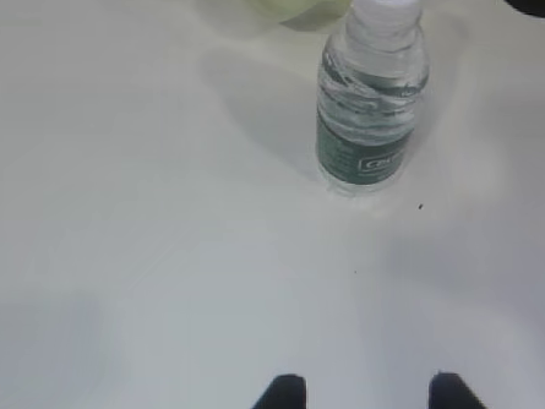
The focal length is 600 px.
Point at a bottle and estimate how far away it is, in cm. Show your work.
Pixel: (374, 70)
Opposite edges: (319, 87), (423, 90)
Span in the image = √((423 - 319)² + (90 - 87)²) = 104 px
Real span ≈ 5.5 cm
Distance = focal length · real span / span in the image = 600 · 5.5 / 104 = 31.7 cm
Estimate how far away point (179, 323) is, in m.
0.38
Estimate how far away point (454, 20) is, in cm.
46.8
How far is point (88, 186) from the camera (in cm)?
40.7
